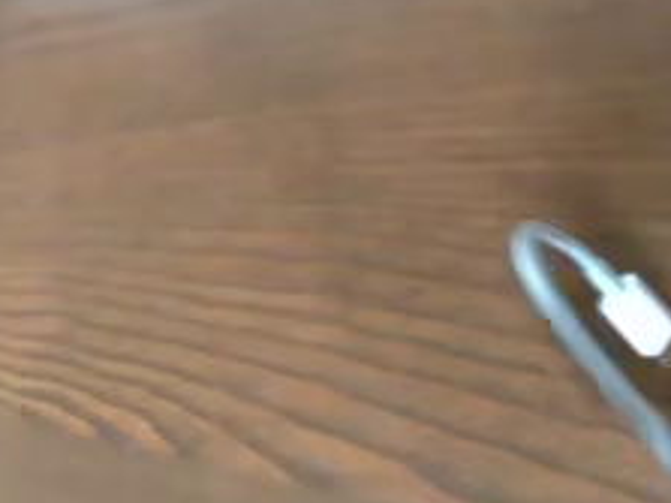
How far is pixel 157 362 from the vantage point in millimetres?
426

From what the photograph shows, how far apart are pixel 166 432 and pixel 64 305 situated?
0.110 m

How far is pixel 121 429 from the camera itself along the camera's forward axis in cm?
44.0

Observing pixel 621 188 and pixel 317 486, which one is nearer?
pixel 621 188

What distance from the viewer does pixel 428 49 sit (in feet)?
1.087

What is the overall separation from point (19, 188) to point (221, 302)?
0.644 feet

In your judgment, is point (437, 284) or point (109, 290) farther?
point (109, 290)

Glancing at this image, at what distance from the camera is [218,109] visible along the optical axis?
41.6 centimetres

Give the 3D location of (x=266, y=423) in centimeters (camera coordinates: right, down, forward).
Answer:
(-2.5, 6.5, 37.0)

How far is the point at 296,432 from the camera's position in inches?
14.05

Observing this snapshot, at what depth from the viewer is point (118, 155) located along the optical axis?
0.469m

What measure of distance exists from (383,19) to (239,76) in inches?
3.25

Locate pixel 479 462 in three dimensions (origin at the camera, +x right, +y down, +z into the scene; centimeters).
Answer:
(4.5, 6.5, 29.6)

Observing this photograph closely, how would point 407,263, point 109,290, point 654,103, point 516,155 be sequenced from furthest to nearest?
point 109,290, point 407,263, point 516,155, point 654,103

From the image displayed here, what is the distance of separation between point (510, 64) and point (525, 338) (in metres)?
0.086

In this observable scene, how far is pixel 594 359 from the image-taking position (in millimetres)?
271

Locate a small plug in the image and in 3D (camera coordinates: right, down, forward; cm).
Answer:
(645,317), at (8.4, 1.8, 25.9)

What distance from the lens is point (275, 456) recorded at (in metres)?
0.364
